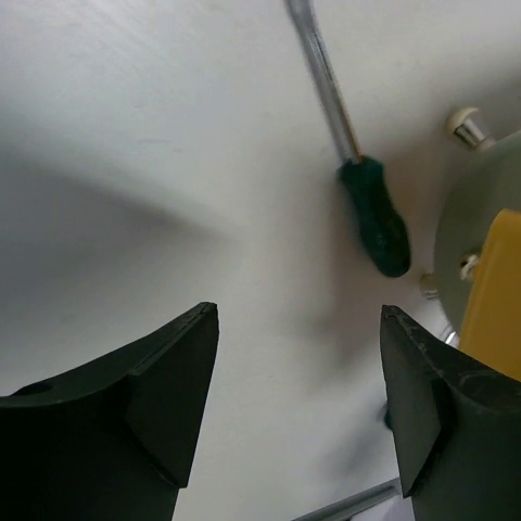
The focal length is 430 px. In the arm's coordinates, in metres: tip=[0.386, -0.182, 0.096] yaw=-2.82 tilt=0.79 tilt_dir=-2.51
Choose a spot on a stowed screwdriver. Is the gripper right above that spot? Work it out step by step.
Stowed screwdriver: at (382, 228)
Where the gripper would land: (183, 223)
Offset right in the picture ≈ 0.115 m
Offset up in the picture ≈ -0.043 m
Picture right, in the arm's axes = (cos(yaw), sin(yaw)) = (cos(-2.82), sin(-2.82)) = (-0.949, -0.316)
Picture up, in the arm's axes = (-sin(yaw), cos(yaw)) = (0.316, -0.949)
Move = offset right * picture right + offset up * picture up = 0.115 * (-0.949, -0.316) + (-0.043) * (0.316, -0.949) = (-0.123, 0.004) m
New position = tip + move = (0.386, -0.182) + (-0.123, 0.004) = (0.263, -0.178) m
Distance to move = sqrt((-0.123)^2 + 0.004^2) = 0.123 m
Lined up (within 0.02 m)? 0.123 >= 0.02, so no
